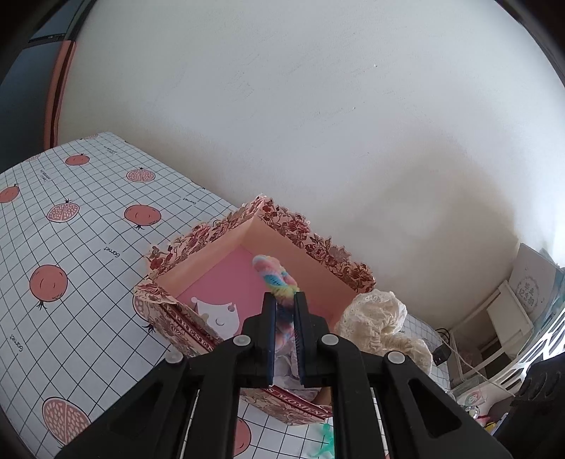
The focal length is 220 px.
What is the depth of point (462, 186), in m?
0.359
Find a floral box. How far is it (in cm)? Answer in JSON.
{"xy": [208, 268], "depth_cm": 29.8}
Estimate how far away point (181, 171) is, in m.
0.505
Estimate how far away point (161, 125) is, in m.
0.455
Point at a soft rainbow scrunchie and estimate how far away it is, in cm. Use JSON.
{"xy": [281, 284], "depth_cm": 12.2}
